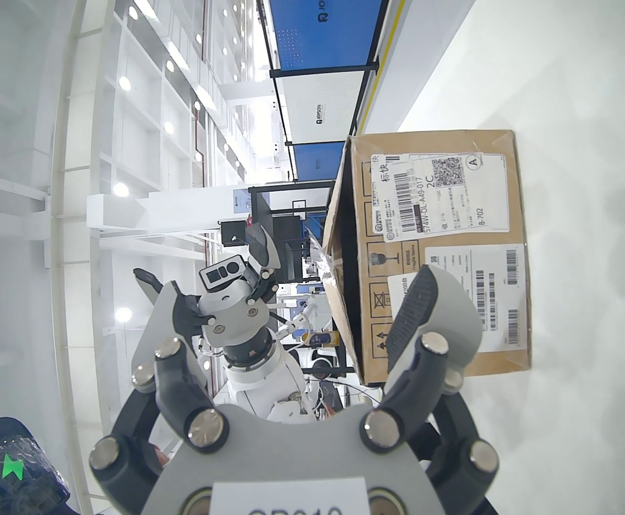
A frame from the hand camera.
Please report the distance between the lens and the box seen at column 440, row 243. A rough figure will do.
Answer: 22 centimeters.
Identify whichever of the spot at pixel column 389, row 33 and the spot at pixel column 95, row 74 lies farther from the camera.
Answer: The spot at pixel column 95, row 74.
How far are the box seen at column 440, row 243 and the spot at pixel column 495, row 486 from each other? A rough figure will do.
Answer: 31 centimeters.
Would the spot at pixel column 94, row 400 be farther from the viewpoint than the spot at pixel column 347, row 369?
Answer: Yes.
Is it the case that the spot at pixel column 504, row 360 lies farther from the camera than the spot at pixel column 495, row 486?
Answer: No.
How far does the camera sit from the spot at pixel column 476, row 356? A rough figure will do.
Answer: 21 centimeters.
